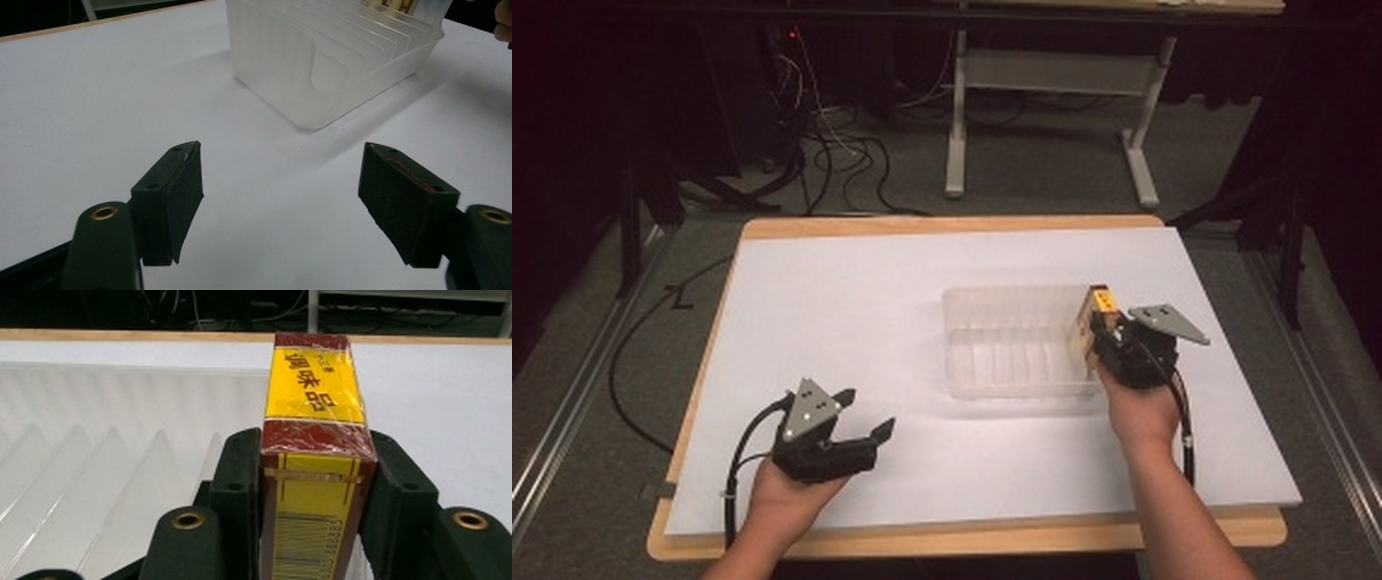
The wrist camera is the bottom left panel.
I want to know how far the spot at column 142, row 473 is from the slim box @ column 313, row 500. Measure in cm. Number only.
13.4

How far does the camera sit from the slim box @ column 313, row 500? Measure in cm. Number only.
8.5

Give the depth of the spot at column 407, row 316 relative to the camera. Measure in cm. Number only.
186.0

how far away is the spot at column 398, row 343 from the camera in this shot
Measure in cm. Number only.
36.2

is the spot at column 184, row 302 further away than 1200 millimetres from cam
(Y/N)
Y.

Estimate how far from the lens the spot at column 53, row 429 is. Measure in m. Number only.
0.209

